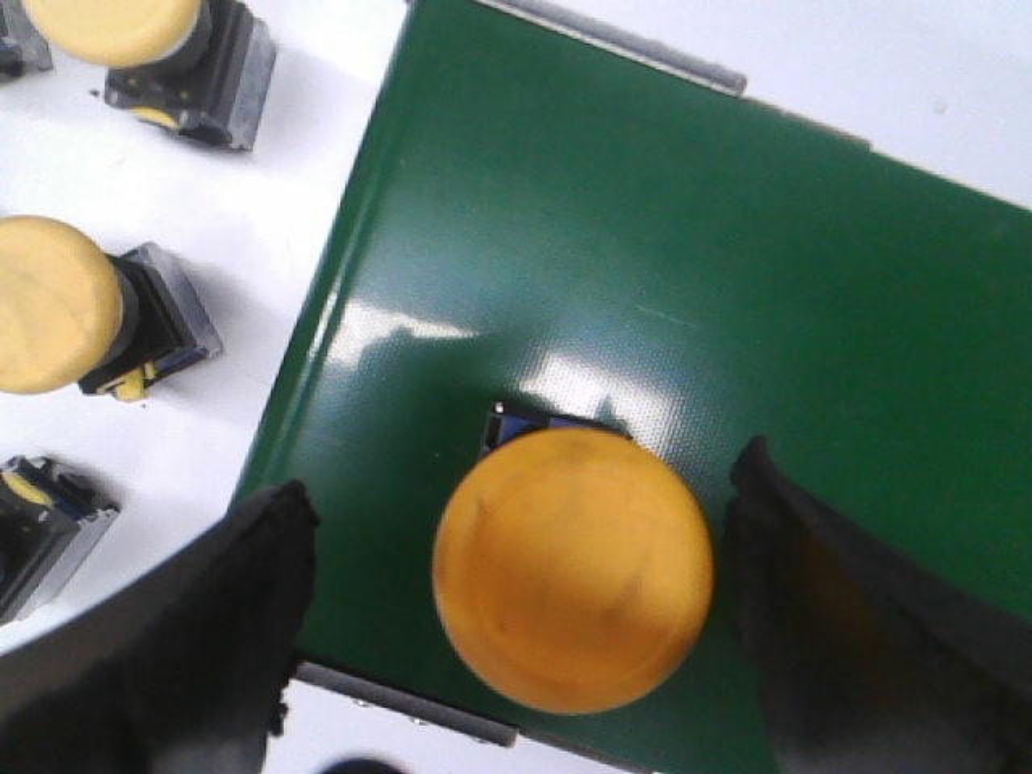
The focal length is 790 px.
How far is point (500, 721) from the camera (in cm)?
17.7
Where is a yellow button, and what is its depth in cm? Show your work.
Pixel: (574, 555)
Endpoints: (572, 429), (572, 711)
Apparent size = 711 - 429 = 282 px
True size ≈ 4.2 cm
Depth = focal length · true size / apparent size = 790 · 4.2 / 282 = 11.8 cm
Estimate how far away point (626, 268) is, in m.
0.181
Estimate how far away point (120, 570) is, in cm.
24.3
